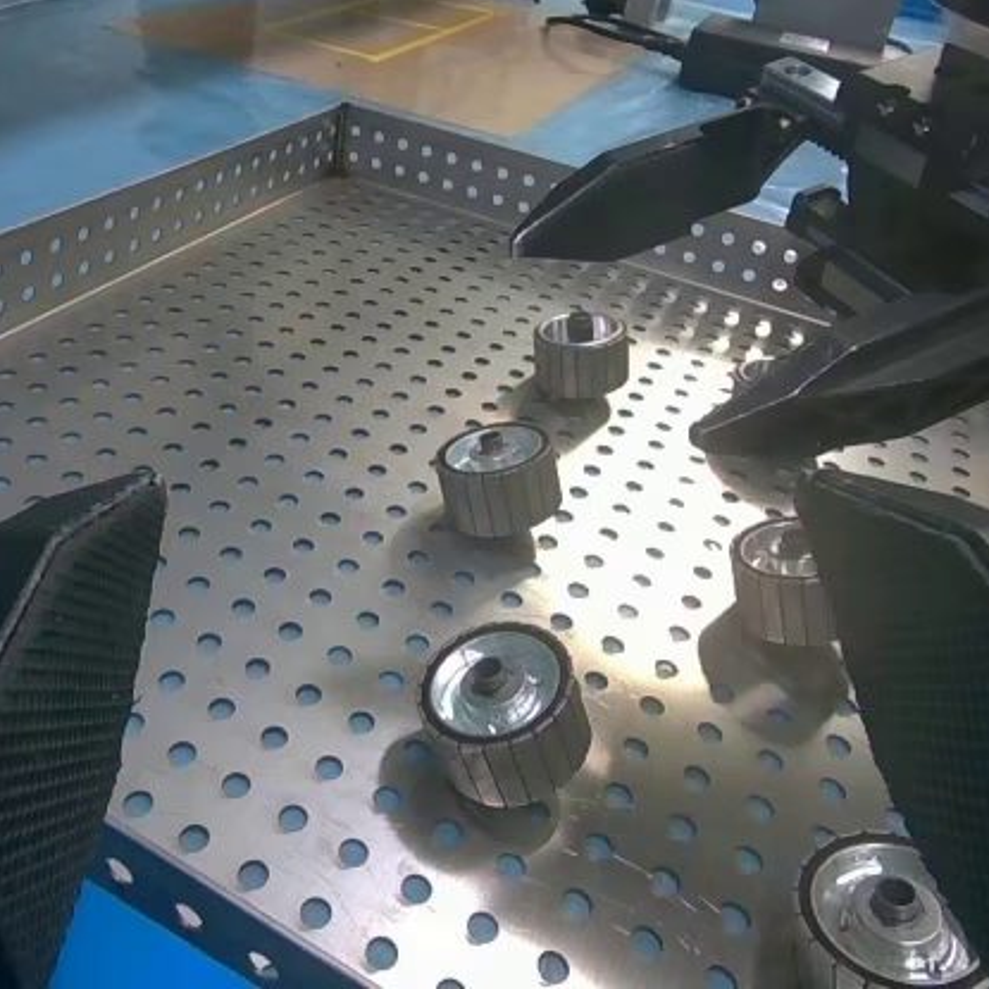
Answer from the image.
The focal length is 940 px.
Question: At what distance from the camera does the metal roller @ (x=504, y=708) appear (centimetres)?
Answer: 19.6

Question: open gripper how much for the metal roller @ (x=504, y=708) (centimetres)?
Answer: 3.3

